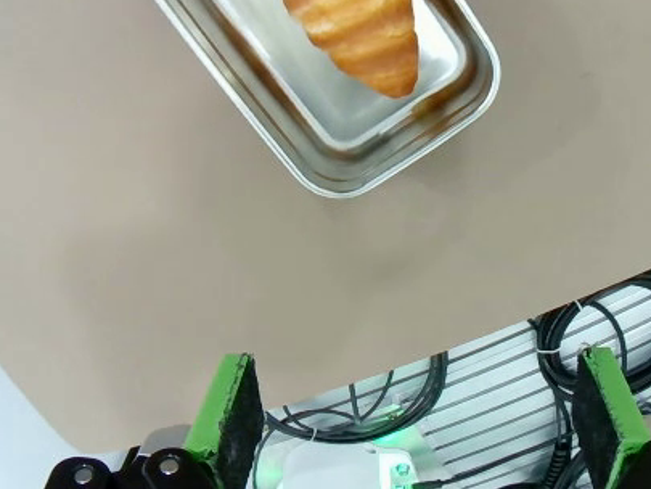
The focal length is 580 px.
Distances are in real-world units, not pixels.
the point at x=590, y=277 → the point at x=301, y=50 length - 26cm
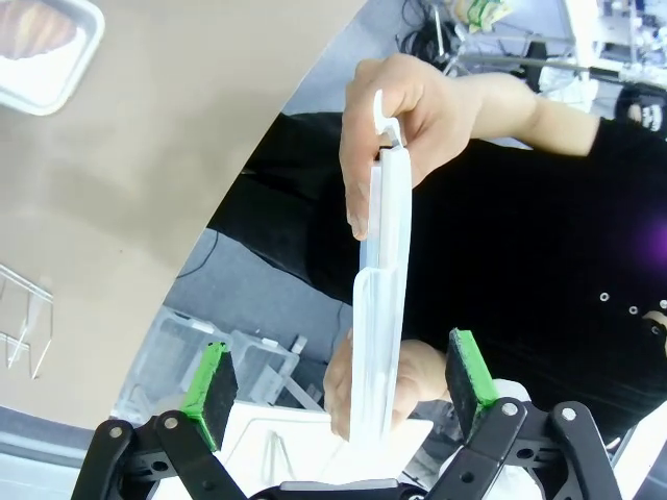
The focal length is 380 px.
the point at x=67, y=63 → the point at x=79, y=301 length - 31cm
